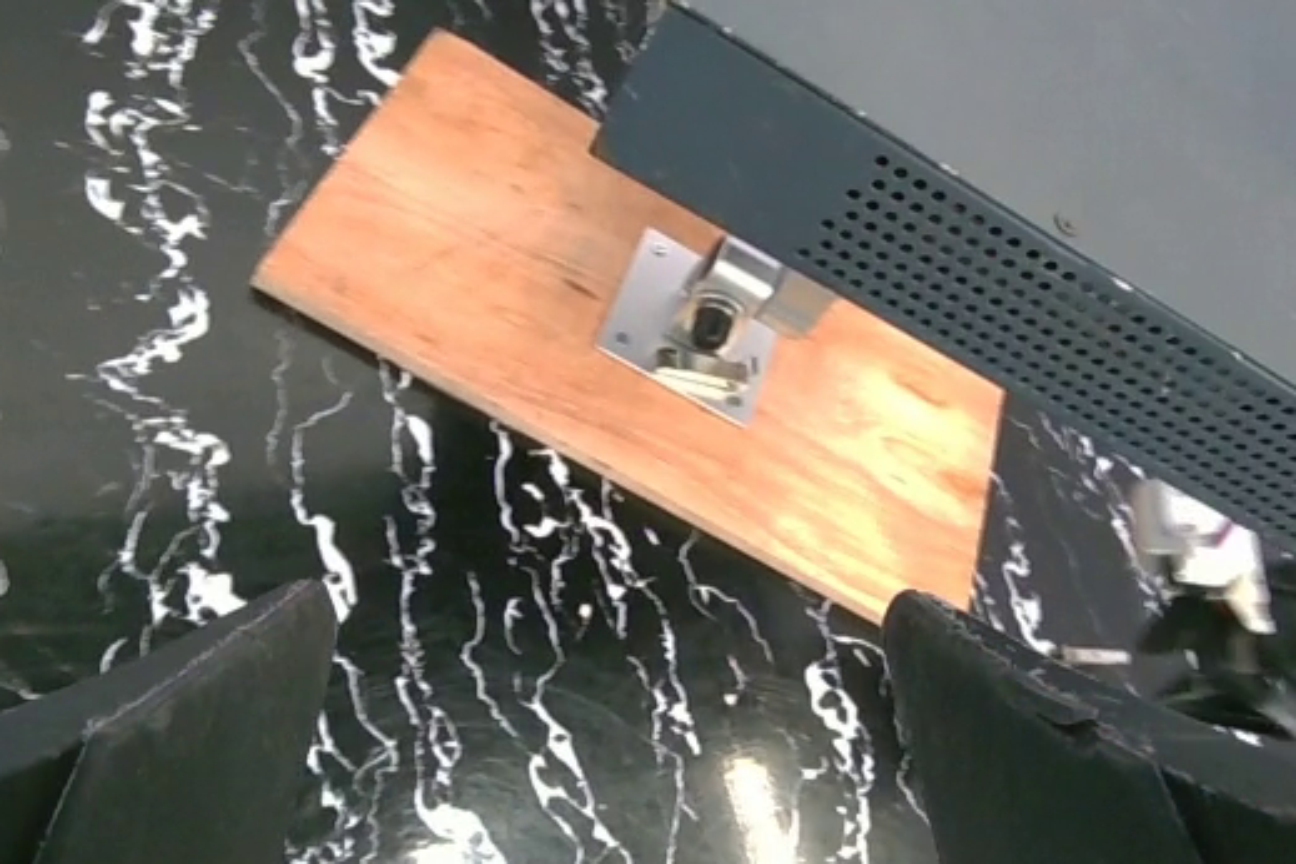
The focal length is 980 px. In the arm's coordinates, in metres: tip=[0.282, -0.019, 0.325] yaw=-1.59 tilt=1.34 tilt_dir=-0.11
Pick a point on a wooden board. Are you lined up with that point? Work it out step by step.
Wooden board: at (463, 243)
Going straight down, the gripper lands at: (329, 833)
Offset right in the image: about 0.027 m
Offset up in the image: about 0.310 m
Image right, in the arm's axes = (cos(yaw), sin(yaw)) = (cos(-1.59), sin(-1.59)) = (-0.019, -1.000)
Image up, in the arm's axes = (-sin(yaw), cos(yaw)) = (1.000, -0.019)
Move = offset right * image right + offset up * image up = 0.027 * (-0.019, -1.000) + 0.310 * (1.000, -0.019) = (0.309, -0.033) m
Goal = tip + move = (0.282, -0.019) + (0.309, -0.033) = (0.591, -0.052) m
Distance to move = sqrt(0.309^2 + (-0.033)^2) = 0.311 m
Lined up (within 0.02 m)? 0.311 >= 0.02, so no
